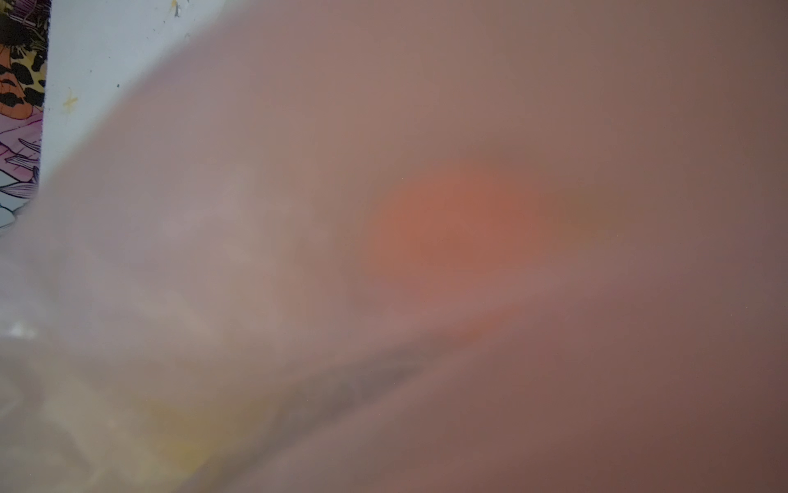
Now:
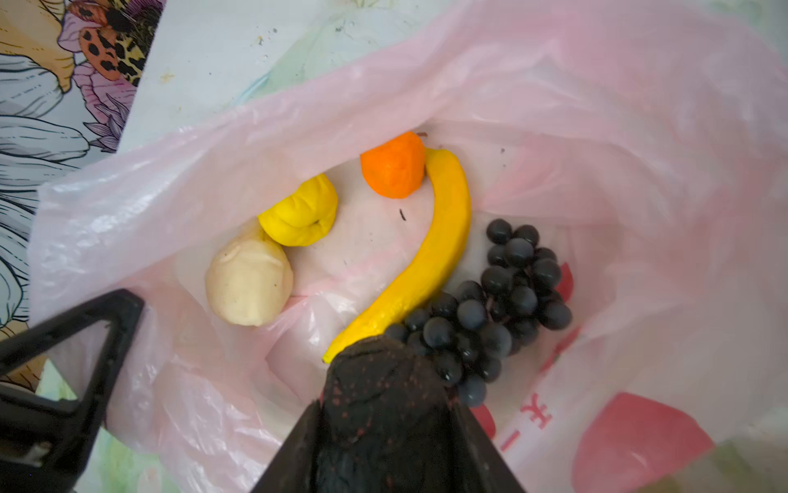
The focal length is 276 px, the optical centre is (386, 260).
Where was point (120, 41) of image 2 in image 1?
[18, 59]
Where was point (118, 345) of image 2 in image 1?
moved
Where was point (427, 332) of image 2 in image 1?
out of view
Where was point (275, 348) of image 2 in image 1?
out of view
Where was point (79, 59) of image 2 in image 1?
out of view
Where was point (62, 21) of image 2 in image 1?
out of view
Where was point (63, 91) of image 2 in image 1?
out of view
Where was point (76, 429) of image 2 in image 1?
moved
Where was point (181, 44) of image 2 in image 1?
[78, 44]
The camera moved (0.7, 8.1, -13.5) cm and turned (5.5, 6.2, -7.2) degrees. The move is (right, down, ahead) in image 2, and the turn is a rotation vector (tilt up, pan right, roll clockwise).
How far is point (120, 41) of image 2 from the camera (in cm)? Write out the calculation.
In image 1: (18, 59)
Lens distortion: small, but non-square pixels can throw off triangulation
Estimated depth ≈ 39.0 cm
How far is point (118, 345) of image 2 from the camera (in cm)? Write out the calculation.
In image 1: it moved, so can't triangulate
Estimated depth ≈ 14.2 cm
